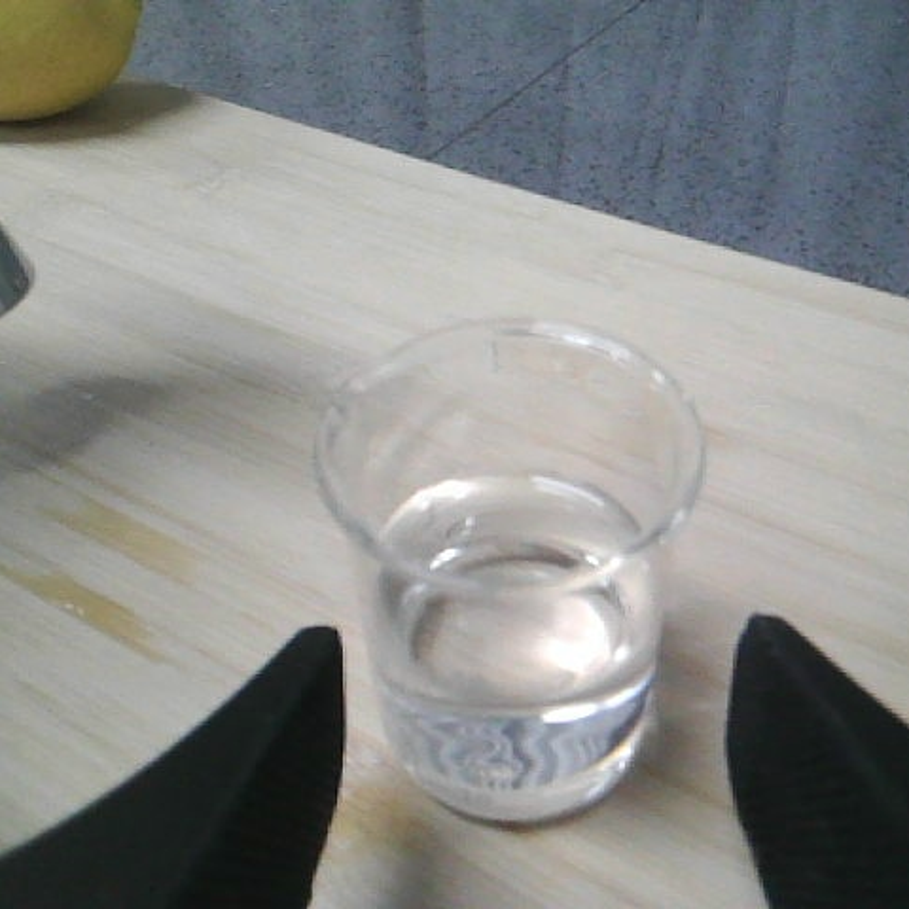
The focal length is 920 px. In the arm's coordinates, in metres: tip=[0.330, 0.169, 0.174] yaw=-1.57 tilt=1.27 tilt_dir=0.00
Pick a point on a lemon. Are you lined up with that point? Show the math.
Lemon: at (40, 57)
Going straight down, the gripper lands at: (555, 773)
Offset right in the picture ~ -0.153 m
Offset up in the picture ~ 0.229 m
Picture right, in the arm's axes = (cos(yaw), sin(yaw)) = (cos(-1.57), sin(-1.57)) = (0.001, -1.000)
Picture up, in the arm's axes = (-sin(yaw), cos(yaw)) = (1.000, 0.001)
Move = offset right * picture right + offset up * picture up = -0.153 * (0.001, -1.000) + 0.229 * (1.000, 0.001) = (0.229, 0.153) m
New position = tip + move = (0.330, 0.169) + (0.229, 0.153) = (0.559, 0.322) m
Distance to move = sqrt(0.229**2 + 0.153**2) = 0.275 m
Lined up (within 0.02 m)? 0.275 >= 0.02, so no
